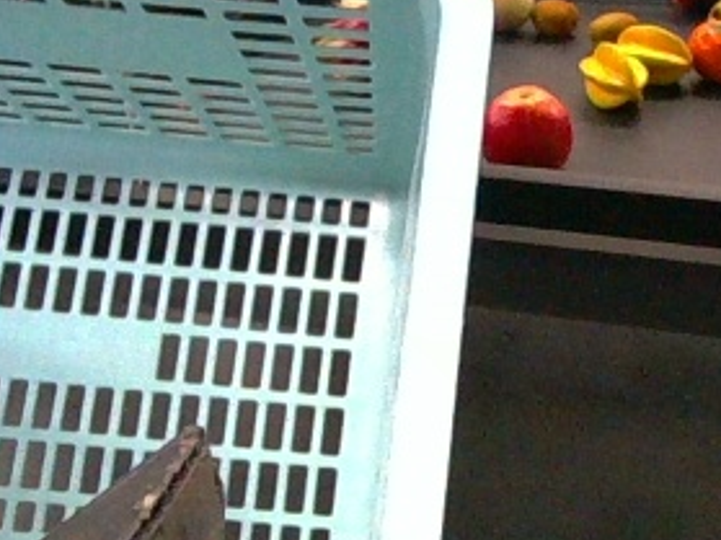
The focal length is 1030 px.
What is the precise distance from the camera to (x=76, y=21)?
1.326 feet

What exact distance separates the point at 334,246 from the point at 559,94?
0.783m

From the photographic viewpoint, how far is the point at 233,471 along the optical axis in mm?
498

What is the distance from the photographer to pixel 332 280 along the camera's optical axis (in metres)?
0.506

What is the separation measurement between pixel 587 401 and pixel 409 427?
0.461m

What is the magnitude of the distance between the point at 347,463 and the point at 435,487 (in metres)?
0.198

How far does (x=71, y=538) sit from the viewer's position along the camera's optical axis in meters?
0.088

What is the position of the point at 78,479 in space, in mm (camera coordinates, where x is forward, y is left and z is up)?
(503, 126, -95)

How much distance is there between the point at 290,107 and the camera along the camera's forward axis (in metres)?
0.450

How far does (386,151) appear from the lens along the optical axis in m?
0.473

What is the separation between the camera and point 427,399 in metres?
0.303

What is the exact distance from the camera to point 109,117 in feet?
1.630

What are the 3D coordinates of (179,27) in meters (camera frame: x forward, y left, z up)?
(0.395, 0.066, 0.091)

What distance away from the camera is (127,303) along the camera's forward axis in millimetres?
527

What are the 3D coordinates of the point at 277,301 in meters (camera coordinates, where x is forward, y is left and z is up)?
(0.506, 0.038, -0.014)

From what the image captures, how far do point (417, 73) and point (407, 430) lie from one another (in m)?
0.154
